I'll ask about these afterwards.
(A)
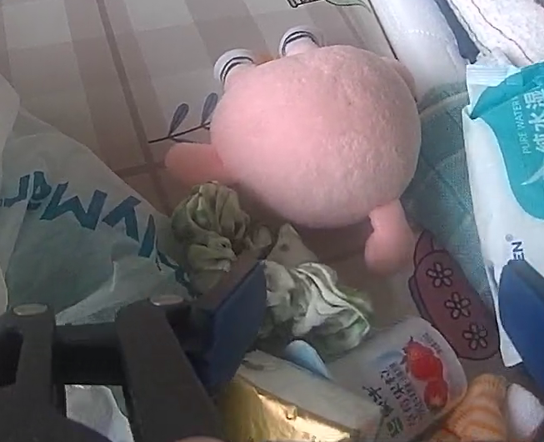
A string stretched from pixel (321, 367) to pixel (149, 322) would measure 128 millimetres.
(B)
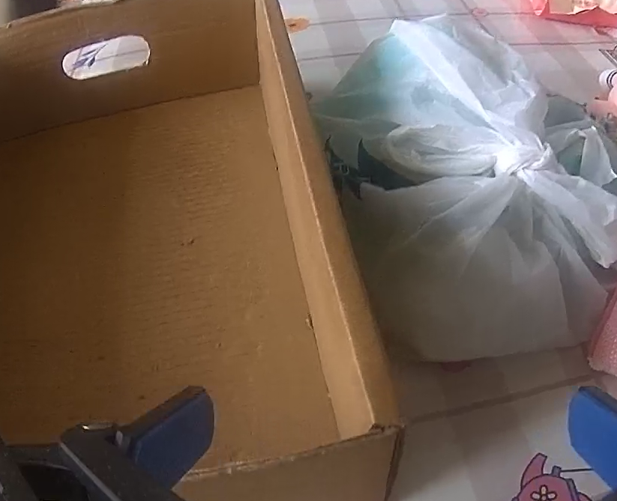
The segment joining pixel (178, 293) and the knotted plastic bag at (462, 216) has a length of 183 millimetres.
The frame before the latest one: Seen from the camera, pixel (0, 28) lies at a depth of 325 millimetres.
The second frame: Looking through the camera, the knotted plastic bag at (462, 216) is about 271 millimetres away.
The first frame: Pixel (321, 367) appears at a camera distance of 215 millimetres.
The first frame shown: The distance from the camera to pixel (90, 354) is 95 millimetres.
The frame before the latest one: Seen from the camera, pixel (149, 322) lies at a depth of 97 millimetres.
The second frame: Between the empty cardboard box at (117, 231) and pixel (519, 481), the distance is 308 millimetres.
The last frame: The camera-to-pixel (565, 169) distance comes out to 296 millimetres.
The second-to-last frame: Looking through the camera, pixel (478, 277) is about 305 millimetres away.
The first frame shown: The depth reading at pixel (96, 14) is 346 millimetres.
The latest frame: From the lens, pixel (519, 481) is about 262 millimetres away.
